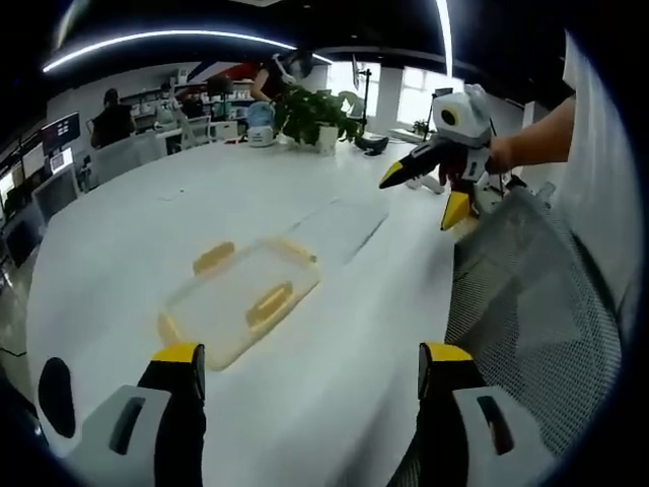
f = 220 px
* **measured depth of the potted plant at (309, 112):** 69 cm
